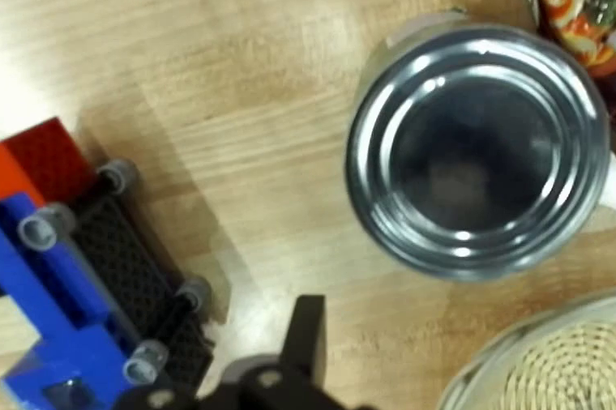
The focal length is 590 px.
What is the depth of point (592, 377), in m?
0.27
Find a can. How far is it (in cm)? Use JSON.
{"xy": [479, 136], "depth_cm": 15.9}
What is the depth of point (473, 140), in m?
0.16
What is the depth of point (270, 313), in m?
0.26
